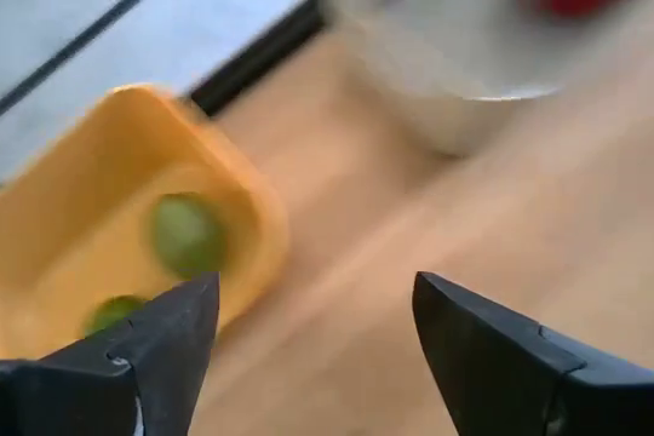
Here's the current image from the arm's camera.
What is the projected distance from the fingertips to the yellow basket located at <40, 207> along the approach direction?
16.1 cm.
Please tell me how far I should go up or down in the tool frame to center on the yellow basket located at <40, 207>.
Down by 2.8 cm.
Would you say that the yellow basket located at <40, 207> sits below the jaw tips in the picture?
No.
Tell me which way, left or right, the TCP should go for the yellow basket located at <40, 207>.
Left.
